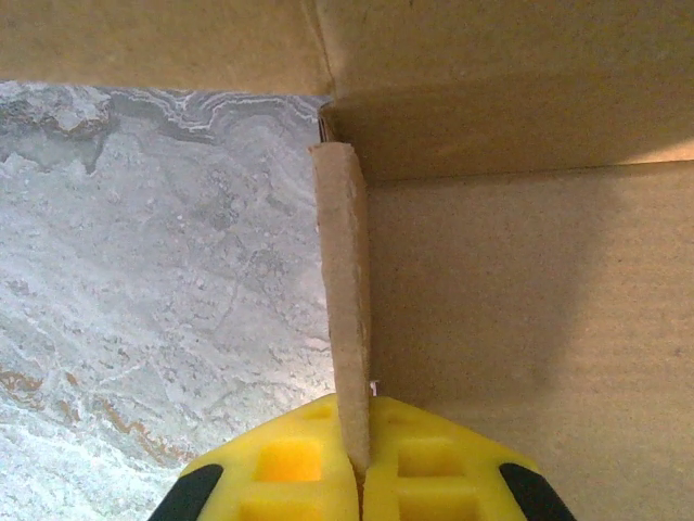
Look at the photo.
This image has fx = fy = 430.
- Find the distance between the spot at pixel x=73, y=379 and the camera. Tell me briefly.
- 0.126 metres, roughly.
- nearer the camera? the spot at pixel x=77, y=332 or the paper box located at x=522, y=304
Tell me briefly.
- It looks like the paper box located at x=522, y=304 is nearer.
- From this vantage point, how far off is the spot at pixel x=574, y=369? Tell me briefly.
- Around 0.093 metres.
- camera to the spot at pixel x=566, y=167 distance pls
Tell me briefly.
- Roughly 0.092 metres from the viewpoint.
